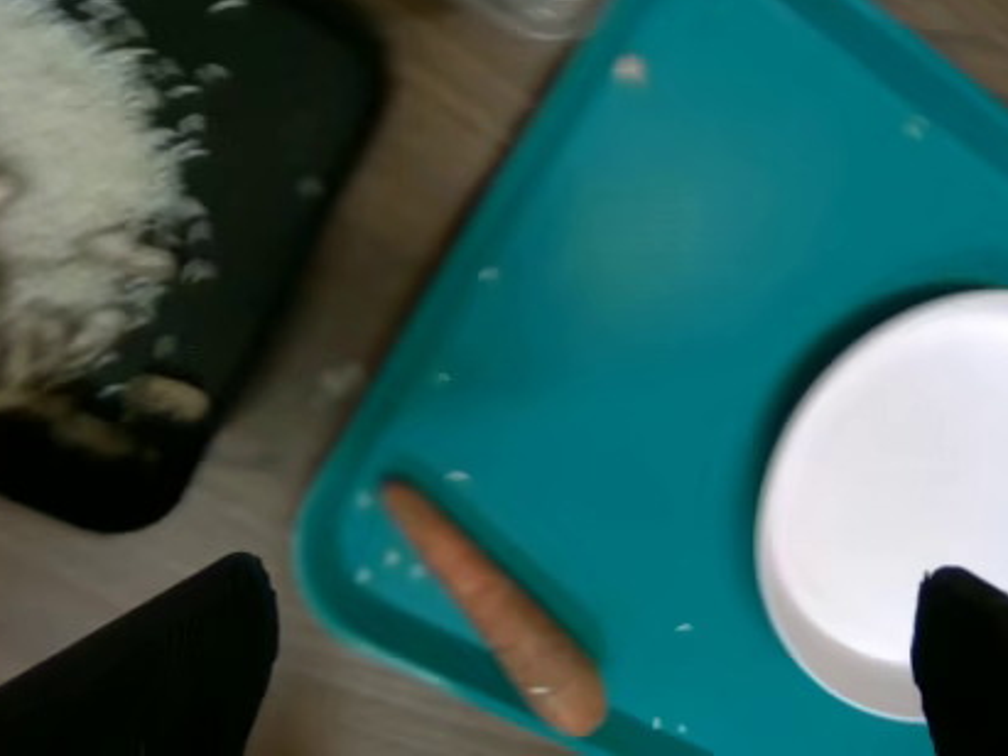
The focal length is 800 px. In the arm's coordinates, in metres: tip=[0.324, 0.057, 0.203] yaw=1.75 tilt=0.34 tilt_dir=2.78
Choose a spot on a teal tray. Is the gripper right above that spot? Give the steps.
Teal tray: at (746, 200)
Going straight down, the gripper lands at: (498, 314)
Offset right in the picture: about 0.094 m
Offset up in the picture: about 0.043 m
Picture right, in the arm's axes = (cos(yaw), sin(yaw)) = (cos(1.75), sin(1.75)) = (-0.178, 0.984)
Picture up, in the arm's axes = (-sin(yaw), cos(yaw)) = (-0.984, -0.178)
Move = offset right * picture right + offset up * picture up = 0.094 * (-0.178, 0.984) + 0.043 * (-0.984, -0.178) = (-0.059, 0.085) m
Goal = tip + move = (0.324, 0.057) + (-0.059, 0.085) = (0.265, 0.142) m
Distance to move = sqrt((-0.059)^2 + 0.085^2) = 0.103 m
Lined up (within 0.02 m)? 0.103 >= 0.02, so no
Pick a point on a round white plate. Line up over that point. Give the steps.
Round white plate: at (974, 457)
Going straight down, the gripper lands at: (498, 314)
Offset right in the picture: about 0.199 m
Offset up in the picture: about -0.064 m
Picture right, in the arm's axes = (cos(yaw), sin(yaw)) = (cos(1.75), sin(1.75)) = (-0.178, 0.984)
Picture up, in the arm's axes = (-sin(yaw), cos(yaw)) = (-0.984, -0.178)
Move = offset right * picture right + offset up * picture up = 0.199 * (-0.178, 0.984) + (-0.064) * (-0.984, -0.178) = (0.028, 0.207) m
Goal = tip + move = (0.324, 0.057) + (0.028, 0.207) = (0.352, 0.264) m
Distance to move = sqrt(0.028^2 + 0.207^2) = 0.209 m
Lined up already (within 0.02 m)? 0.209 >= 0.02, so no
